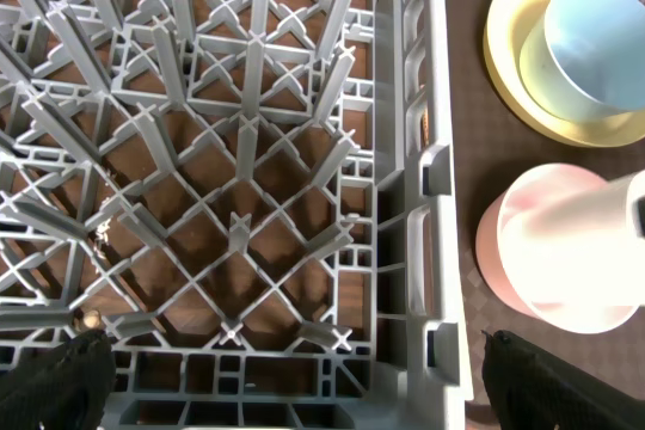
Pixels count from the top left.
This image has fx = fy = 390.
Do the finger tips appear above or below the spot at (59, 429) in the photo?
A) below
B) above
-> B
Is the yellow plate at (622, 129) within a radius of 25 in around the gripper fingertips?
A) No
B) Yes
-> B
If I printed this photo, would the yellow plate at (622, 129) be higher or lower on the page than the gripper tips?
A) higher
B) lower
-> A
